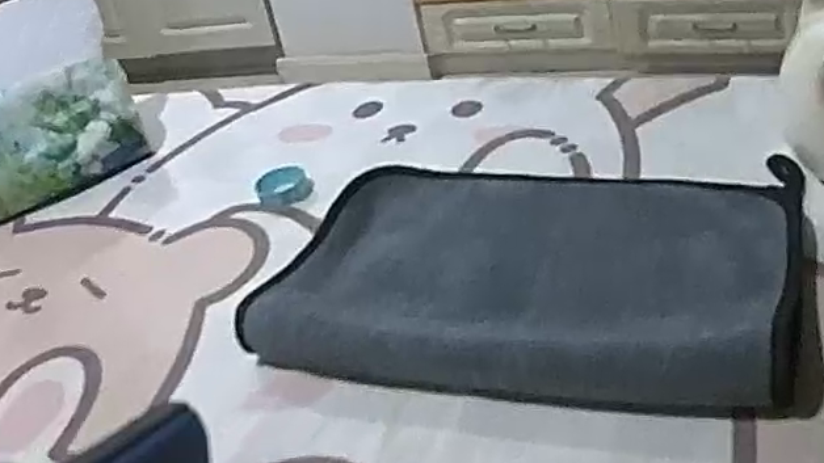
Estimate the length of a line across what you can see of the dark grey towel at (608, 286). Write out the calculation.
True size ≈ 30.4 cm
Edge pixels: (250, 294), (804, 283)
Apparent size = √((804 - 250)² + (294 - 283)²) = 554 px
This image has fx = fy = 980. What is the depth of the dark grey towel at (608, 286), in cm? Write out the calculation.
Distance from the camera = focal length · true size / apparent size = 980 · 30.4 / 554 = 53.8 cm
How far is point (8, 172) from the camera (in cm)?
71.0
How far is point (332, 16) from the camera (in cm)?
252.3
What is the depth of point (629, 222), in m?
0.580
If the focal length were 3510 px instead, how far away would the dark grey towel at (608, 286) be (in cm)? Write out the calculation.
Distance from the camera = focal length · true size / apparent size = 3510 · 30.4 / 554 = 192.6 cm
